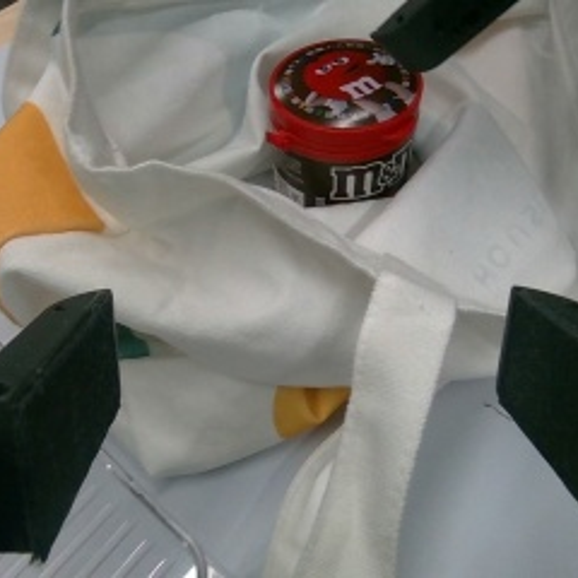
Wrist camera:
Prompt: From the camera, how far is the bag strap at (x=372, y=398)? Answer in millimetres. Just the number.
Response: 137

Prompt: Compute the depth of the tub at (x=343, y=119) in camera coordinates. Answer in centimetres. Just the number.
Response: 20.1

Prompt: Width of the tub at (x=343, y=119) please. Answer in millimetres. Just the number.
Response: 59

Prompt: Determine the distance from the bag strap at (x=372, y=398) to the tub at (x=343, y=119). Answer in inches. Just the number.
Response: 4.5

